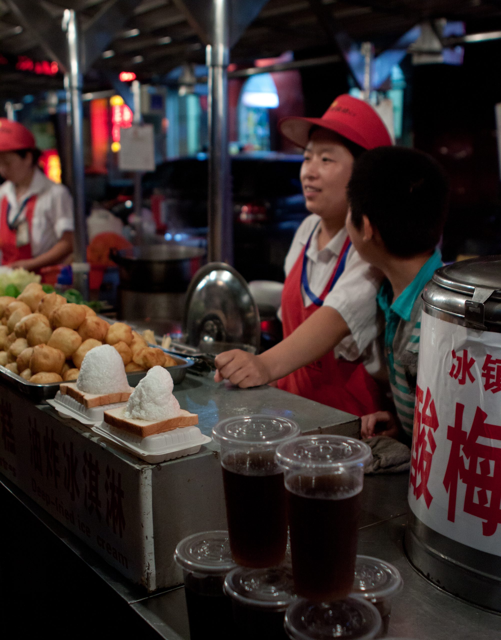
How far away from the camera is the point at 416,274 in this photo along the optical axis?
1.69m

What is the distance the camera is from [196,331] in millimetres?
2252

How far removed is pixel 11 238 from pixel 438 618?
412cm

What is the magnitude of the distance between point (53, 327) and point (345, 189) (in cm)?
104

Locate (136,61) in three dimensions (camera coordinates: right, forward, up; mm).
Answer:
(-1213, 6387, 2753)

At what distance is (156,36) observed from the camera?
16.8 feet

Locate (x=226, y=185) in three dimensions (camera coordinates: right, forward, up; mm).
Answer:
(-110, 2758, 617)

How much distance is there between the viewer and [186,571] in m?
0.96

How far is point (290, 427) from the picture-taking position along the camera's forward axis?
1024 millimetres

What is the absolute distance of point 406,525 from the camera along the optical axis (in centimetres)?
131

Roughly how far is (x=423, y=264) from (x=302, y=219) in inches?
252

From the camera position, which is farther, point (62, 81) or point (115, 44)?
point (62, 81)

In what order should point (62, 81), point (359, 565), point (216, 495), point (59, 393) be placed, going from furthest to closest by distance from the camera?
point (62, 81) > point (59, 393) > point (216, 495) > point (359, 565)

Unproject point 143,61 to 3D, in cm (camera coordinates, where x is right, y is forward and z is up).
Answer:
(-113, 634, 274)

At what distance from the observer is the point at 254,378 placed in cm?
164

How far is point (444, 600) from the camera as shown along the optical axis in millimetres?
1082

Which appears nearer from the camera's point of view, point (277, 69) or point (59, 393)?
point (59, 393)

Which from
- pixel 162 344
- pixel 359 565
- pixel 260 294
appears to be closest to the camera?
pixel 359 565

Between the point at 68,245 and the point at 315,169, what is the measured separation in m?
2.65

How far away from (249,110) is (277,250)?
19.4 feet

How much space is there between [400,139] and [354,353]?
639 centimetres

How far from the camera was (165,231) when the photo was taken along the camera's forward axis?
748 centimetres

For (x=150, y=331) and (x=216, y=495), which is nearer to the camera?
(x=216, y=495)
